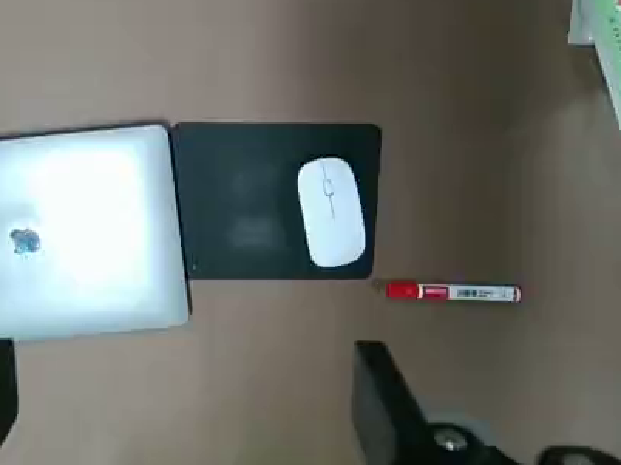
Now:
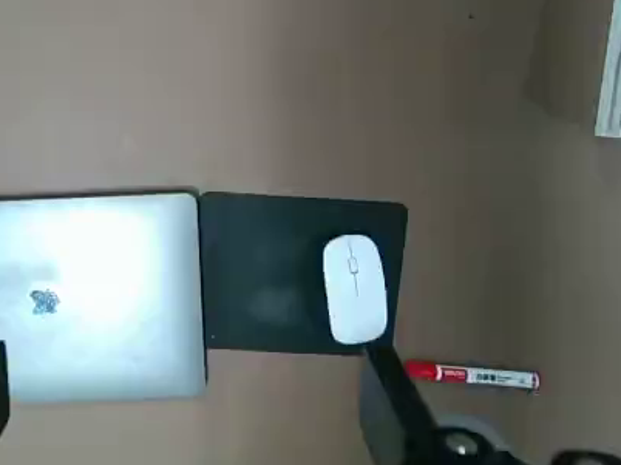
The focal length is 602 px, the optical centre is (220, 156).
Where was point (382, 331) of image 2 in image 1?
[361, 251]
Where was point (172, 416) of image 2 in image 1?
[160, 347]
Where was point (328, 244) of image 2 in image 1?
[302, 168]
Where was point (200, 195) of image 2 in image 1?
[171, 126]
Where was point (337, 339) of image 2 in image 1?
[316, 262]
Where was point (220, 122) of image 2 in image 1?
[187, 52]
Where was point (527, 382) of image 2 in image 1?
[508, 295]
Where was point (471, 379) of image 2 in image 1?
[453, 295]
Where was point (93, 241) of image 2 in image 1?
[69, 178]
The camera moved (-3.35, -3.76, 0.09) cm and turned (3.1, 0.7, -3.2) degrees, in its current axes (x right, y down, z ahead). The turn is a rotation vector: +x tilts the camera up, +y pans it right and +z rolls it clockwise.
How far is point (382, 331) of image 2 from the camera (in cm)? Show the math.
Same point in image 1: (361, 251)
Lens distortion: small
Corrected for the turn = (361, 251) rotated by (-3.1, -0.7, 3.2) degrees = (348, 292)
Parallax in y = 292 - 331 = -39 px
Pixels from centre = 292 - 156 = 136 px
Depth = (focal length · move down - pixels from centre · move ahead) / parallax = (602 · (-3.76) - 136 · 0.09) / (-39) = (-2263.52 - 12.24) / (-39) = -2275.76 / (-39) = 58.4 cm
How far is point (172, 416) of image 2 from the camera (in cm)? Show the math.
Same point in image 1: (160, 347)
Lens distortion: small
Corrected for the turn = (160, 347) rotated by (-3.1, -0.7, 3.2) degrees = (140, 380)
Parallax in y = 380 - 416 = -36 px
Pixels from centre = 380 - 156 = 224 px
Depth = (focal length · move down - pixels from centre · move ahead) / parallax = (602 · (-3.76) - 224 · 0.09) / (-36) = (-2263.52 - 20.16) / (-36) = -2283.68 / (-36) = 63.4 cm
